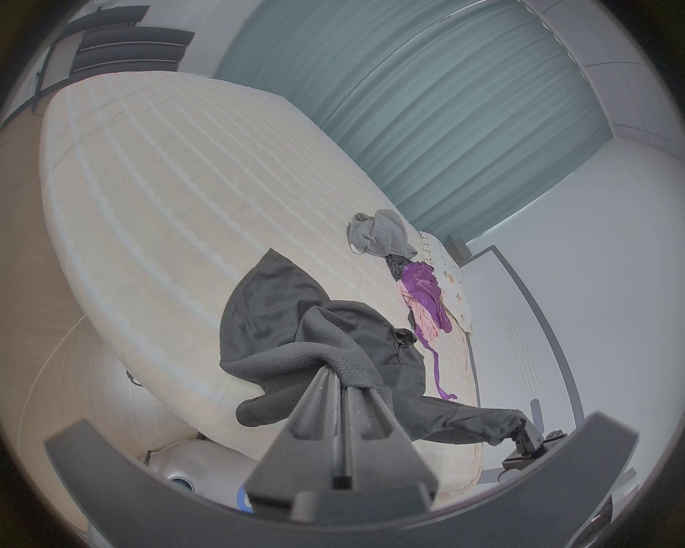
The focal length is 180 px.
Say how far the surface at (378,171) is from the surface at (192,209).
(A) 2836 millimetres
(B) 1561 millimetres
B
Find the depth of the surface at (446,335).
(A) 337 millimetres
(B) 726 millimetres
B
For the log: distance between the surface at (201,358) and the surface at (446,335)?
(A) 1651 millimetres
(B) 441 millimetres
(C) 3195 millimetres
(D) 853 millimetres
D
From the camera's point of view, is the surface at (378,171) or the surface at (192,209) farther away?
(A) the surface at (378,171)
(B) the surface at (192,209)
A
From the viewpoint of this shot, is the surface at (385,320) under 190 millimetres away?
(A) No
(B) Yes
A
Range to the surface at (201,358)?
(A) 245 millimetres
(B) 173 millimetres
B
